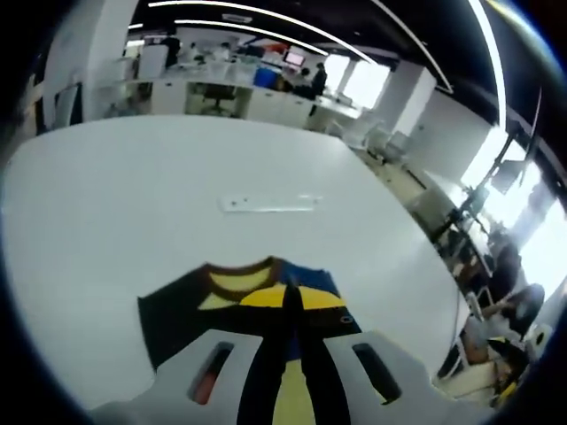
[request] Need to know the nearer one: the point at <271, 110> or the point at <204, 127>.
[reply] The point at <204, 127>
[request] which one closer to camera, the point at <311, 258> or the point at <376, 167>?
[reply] The point at <311, 258>
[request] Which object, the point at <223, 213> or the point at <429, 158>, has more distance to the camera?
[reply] The point at <429, 158>
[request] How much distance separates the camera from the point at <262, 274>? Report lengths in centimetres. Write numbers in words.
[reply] Thirty-one centimetres
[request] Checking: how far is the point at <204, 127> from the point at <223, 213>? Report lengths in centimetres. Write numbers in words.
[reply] Forty-nine centimetres
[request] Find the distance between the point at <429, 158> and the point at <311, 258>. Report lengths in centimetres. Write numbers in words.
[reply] Five hundred five centimetres
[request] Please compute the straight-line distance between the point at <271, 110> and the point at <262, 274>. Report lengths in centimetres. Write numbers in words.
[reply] Two hundred seventeen centimetres
